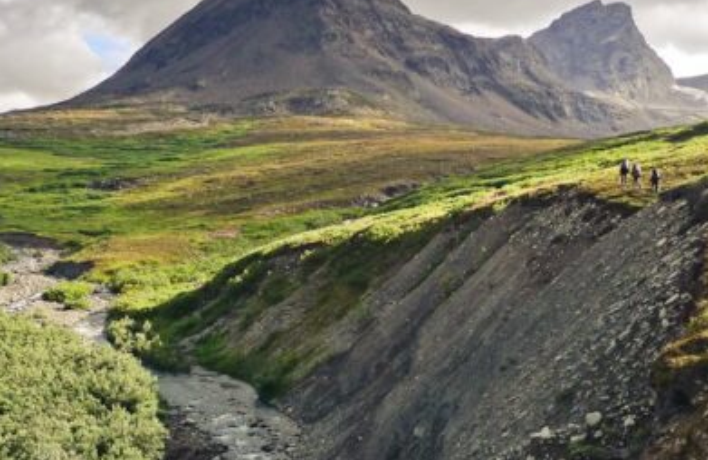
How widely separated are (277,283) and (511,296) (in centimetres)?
3375

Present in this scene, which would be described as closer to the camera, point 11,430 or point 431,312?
point 11,430

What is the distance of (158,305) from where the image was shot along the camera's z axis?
78.2 m

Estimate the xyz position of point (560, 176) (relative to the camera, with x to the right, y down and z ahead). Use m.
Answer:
(19.44, -5.00, 72.20)

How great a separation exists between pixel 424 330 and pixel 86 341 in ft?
102

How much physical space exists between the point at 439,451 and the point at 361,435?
27.3 feet

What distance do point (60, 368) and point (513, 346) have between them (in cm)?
3147

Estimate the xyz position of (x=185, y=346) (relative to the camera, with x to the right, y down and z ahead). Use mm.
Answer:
(-14310, 9960, 65757)

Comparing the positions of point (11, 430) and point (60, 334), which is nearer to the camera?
point (11, 430)

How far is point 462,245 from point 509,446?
2929 centimetres

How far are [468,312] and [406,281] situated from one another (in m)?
13.4

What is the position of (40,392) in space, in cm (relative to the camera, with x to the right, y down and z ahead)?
(-1824, 946, 4517)

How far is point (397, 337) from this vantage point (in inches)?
1830

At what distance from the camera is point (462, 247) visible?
5171 cm

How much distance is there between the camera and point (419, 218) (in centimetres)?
6804

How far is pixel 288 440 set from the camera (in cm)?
4289

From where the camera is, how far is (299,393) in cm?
4896

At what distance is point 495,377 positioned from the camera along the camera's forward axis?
31856 mm

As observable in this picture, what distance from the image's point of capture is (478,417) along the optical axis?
29.0 meters

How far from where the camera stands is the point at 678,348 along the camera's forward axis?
836 inches

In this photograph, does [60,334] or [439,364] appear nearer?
[439,364]

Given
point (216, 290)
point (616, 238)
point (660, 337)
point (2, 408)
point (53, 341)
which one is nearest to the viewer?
point (660, 337)

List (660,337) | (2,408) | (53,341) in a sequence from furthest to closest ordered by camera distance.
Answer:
(53,341) > (2,408) > (660,337)
